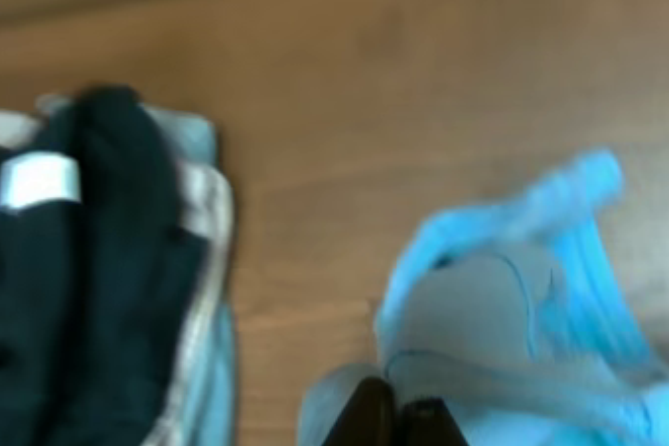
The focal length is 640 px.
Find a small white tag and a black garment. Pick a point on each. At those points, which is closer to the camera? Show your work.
Small white tag: pixel (38, 178), depth ≈ 34.4 cm
Black garment: pixel (26, 348), depth ≈ 30.2 cm
Depths: 30.2 < 34.4
Answer: black garment
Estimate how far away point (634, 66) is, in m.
0.423
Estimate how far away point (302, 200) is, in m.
0.461
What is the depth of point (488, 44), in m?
0.450
